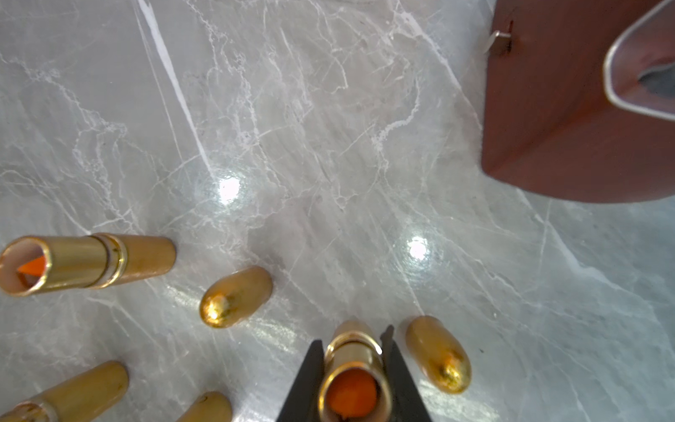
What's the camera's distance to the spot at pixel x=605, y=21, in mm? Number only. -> 77
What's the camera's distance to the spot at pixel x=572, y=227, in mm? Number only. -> 134
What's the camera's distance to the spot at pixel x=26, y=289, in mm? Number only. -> 88
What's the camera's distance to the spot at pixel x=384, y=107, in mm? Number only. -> 146
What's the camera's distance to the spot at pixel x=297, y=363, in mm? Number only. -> 138
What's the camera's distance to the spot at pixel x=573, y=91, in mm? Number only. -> 86
